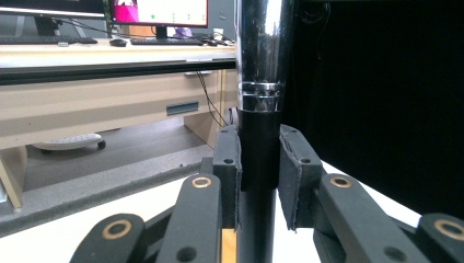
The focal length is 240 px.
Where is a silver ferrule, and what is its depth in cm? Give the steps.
Location: (265, 15)
Opposite edges: (236, 55), (289, 55)
Size in the image = 289 - 236 = 53 px
True size ≈ 1.9 cm
Depth = focal length * true size / size in the image = 240 * 1.9 / 53 = 8.6 cm
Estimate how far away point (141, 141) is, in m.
1.86
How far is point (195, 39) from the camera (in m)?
1.62
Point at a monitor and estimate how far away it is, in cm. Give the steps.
Location: (161, 13)
Opposite edges: (111, 19), (207, 19)
Size in the image = 207 - 111 = 96 px
True size ≈ 59.5 cm
Depth = focal length * true size / size in the image = 240 * 59.5 / 96 = 148.8 cm
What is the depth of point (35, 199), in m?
1.23
